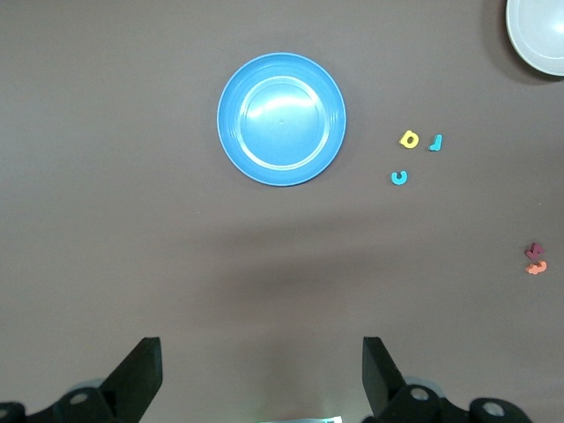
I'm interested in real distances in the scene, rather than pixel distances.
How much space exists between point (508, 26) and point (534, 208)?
0.29 m

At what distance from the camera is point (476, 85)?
20.71 inches

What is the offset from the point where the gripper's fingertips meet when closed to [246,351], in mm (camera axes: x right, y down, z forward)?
(-61, 188, 464)

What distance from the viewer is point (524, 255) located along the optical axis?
0.58 meters

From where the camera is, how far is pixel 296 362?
24.84 inches

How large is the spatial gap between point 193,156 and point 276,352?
381 mm

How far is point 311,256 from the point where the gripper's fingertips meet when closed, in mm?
427

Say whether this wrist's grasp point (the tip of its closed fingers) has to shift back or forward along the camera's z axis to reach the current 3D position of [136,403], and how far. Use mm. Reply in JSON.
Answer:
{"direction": "back", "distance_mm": 40}

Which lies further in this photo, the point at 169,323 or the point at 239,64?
the point at 169,323

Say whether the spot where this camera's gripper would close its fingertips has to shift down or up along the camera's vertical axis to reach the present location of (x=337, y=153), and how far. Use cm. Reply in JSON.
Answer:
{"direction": "up", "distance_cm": 16.2}

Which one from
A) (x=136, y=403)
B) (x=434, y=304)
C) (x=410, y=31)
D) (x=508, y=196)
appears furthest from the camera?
(x=434, y=304)

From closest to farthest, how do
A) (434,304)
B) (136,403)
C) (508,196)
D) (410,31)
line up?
(136,403) < (410,31) < (508,196) < (434,304)

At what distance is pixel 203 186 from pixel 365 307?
1.156 ft

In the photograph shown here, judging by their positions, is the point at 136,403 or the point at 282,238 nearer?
the point at 136,403

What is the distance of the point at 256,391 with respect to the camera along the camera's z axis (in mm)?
646

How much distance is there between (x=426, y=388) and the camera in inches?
4.18

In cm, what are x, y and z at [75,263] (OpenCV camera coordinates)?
(-37.1, 8.4, 60.0)

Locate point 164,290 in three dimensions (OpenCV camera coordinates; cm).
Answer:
(-21.5, 13.4, 60.7)

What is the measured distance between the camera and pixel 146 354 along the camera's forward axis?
134 mm

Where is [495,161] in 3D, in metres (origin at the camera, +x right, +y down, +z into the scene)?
(0.342, -0.087, 0.549)

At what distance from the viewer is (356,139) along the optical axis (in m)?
0.55

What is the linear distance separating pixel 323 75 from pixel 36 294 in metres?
0.63

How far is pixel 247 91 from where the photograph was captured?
0.53m

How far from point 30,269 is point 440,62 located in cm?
77.3

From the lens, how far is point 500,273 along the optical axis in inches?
23.14

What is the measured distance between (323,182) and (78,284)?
47.1 cm

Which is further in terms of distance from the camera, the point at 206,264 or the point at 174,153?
the point at 206,264
